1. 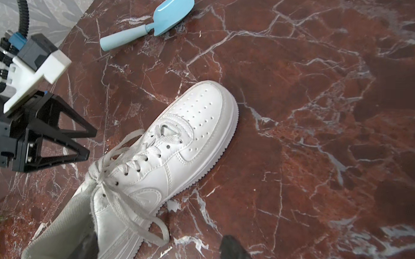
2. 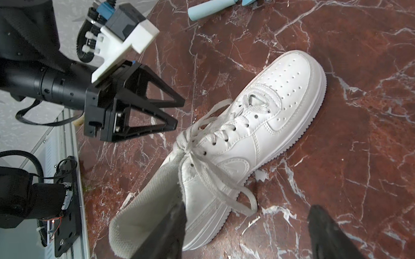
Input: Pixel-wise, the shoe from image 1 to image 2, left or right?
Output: right
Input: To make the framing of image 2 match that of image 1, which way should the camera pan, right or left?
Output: right
